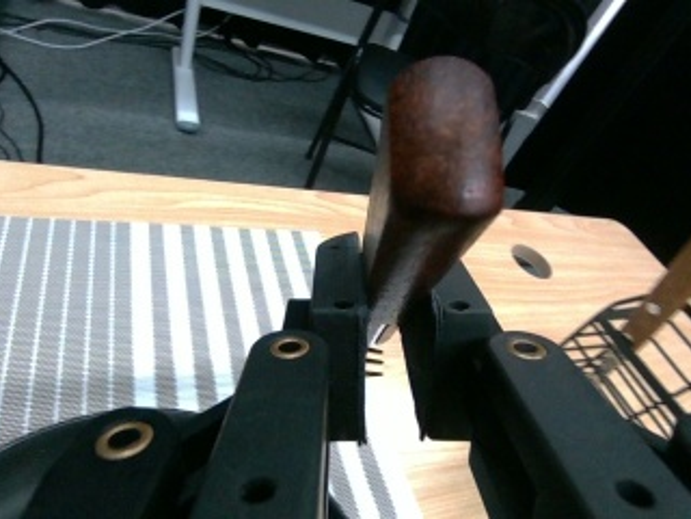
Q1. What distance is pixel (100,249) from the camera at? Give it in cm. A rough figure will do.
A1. From the viewpoint of this photo, pixel (100,249) is 31 cm away.

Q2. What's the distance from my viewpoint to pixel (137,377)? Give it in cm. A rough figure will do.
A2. In this image, the depth of pixel (137,377) is roughly 26 cm.

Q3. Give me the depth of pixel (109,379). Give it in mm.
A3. Measured from the camera, pixel (109,379) is 258 mm away.

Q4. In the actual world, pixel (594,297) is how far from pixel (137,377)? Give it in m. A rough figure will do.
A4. The distance separating pixel (594,297) and pixel (137,377) is roughly 0.46 m.

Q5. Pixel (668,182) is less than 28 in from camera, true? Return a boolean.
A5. false

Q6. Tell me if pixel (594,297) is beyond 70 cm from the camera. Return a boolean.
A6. false

